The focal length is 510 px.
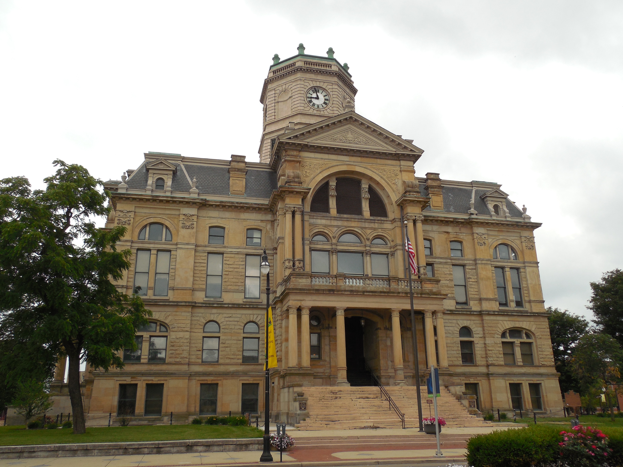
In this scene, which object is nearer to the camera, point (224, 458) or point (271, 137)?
point (224, 458)

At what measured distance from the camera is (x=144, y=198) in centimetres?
3743

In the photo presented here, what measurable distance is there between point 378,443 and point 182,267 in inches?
810

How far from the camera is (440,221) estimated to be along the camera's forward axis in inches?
1671

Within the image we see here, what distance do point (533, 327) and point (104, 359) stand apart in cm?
3283

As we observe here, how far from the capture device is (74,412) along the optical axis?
79.4ft

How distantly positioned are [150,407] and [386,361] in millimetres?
16213

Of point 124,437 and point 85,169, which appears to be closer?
point 124,437

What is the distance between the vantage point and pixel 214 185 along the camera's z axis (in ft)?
132

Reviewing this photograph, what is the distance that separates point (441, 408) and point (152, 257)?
22198 millimetres

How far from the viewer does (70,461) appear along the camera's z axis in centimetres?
1682

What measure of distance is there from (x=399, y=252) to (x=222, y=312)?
13.7 metres

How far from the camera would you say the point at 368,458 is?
56.1 ft

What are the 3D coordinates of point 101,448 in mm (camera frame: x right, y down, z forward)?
(-7404, 7570, 17929)

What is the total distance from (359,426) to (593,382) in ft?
70.3

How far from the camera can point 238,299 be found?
37181 millimetres

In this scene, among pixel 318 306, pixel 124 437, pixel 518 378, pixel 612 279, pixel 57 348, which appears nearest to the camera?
pixel 124 437

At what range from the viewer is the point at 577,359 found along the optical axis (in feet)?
126

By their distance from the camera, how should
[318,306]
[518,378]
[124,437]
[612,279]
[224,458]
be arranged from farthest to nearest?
[612,279], [518,378], [318,306], [124,437], [224,458]

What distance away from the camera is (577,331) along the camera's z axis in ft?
174

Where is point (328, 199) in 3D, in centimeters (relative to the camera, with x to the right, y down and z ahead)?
(134, -264, 3858)

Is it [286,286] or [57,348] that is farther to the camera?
[286,286]

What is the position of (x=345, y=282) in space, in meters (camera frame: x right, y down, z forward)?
(2.22, 3.18, 33.32)
